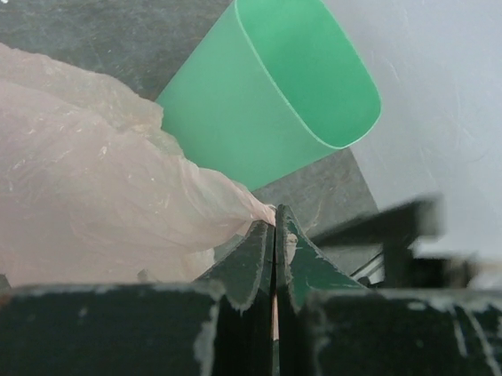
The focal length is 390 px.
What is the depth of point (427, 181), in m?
0.866
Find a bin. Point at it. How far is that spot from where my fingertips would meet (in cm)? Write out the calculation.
Where the fingertips would meet: pixel (275, 213), depth ≈ 14.9 cm
Bin: pixel (253, 119), depth ≈ 40.9 cm
Forward = object depth - fingertip depth = 40.9 - 14.9 = 26.0 cm
Right of the fingertips ≈ -2.7 cm
Down from the fingertips ≈ -6.7 cm
Straight-line distance = √(forward² + right² + down²) = √(26.0² + (-2.7)² + (-6.7)²) = 27.0 cm
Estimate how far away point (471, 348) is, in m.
0.030
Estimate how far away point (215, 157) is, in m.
0.463
